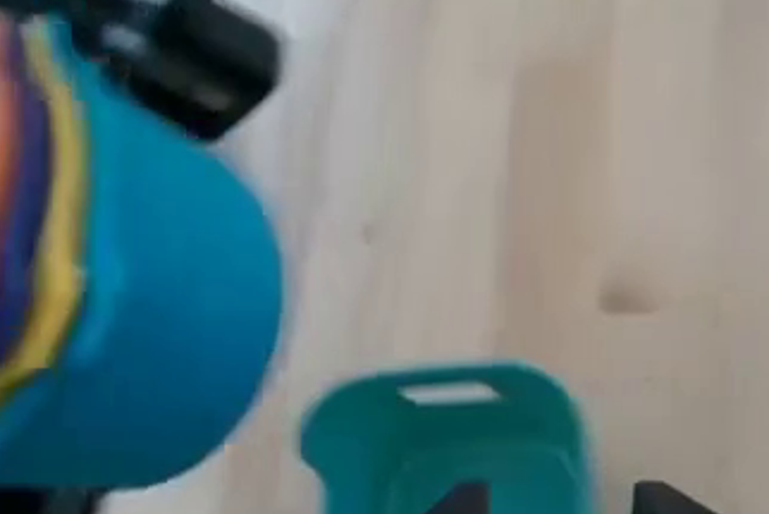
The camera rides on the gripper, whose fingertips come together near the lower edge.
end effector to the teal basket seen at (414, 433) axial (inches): 7
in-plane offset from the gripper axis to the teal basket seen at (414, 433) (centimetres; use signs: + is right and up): (-4, -7)
